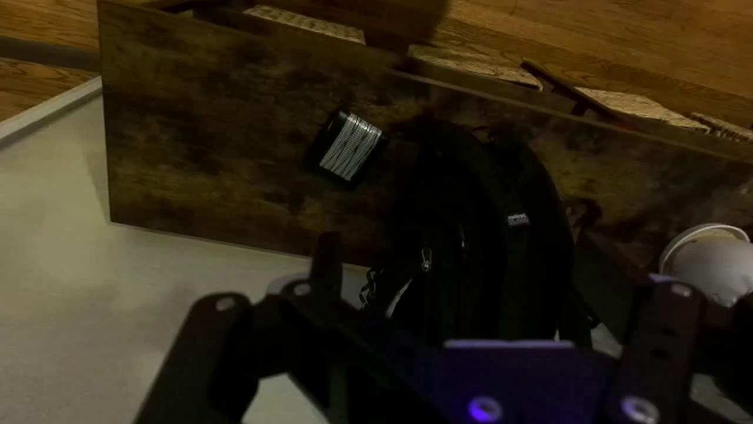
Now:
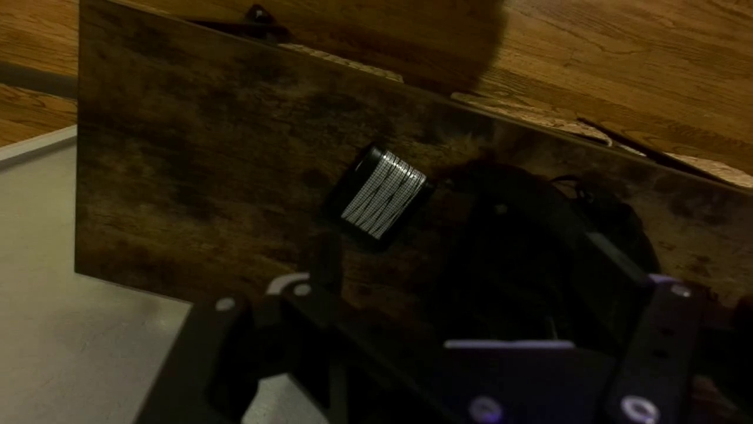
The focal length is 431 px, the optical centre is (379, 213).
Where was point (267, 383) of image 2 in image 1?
hidden
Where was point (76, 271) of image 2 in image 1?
[112, 220]
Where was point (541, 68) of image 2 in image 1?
[489, 17]
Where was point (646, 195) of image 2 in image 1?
[546, 136]
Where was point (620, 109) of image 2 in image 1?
[559, 52]
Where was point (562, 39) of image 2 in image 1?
out of view
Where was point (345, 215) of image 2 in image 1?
[322, 164]
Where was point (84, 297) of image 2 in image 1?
[121, 240]
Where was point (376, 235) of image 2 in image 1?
[347, 178]
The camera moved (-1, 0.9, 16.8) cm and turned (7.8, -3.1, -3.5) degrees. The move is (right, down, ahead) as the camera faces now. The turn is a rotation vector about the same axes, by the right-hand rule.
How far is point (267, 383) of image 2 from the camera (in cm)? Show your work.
Same point in image 1: hidden, so can't triangulate
Depth by eye ≈ 53.5 cm
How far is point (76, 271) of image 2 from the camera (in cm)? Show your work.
Same point in image 1: (112, 220)
Lens distortion: small
With the camera's turn undone = (112, 220) rotated by (-7.8, 3.1, 3.5) degrees = (139, 263)
Shift in x = 139 - 76 = 63 px
Pixels from centre = 139 - 379 = -240 px
Depth = (focal length * move right - pixels from centre * move ahead) / shift = (431 * (-1) - (-240) * 16.8) / 63 = (-431 - (-4032)) / 63 = 3601 / 63 = 57.2 cm
